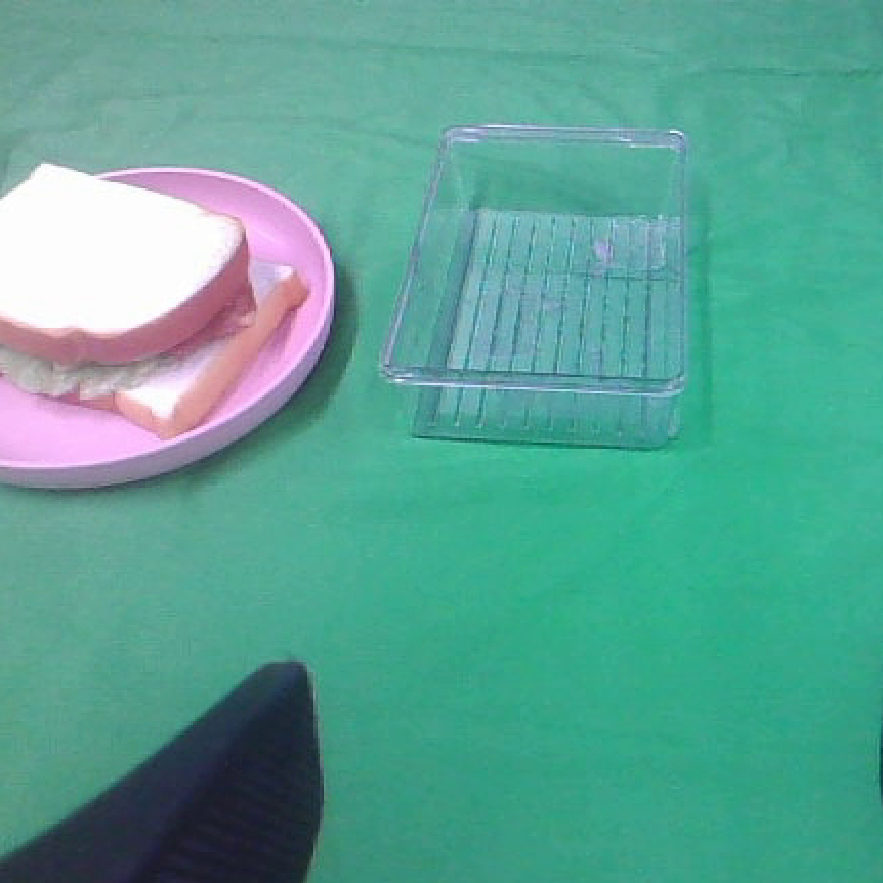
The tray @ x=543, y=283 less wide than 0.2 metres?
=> yes
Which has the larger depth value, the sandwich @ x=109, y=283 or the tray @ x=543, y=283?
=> the tray
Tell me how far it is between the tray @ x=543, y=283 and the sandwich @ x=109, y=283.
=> 20.6 centimetres
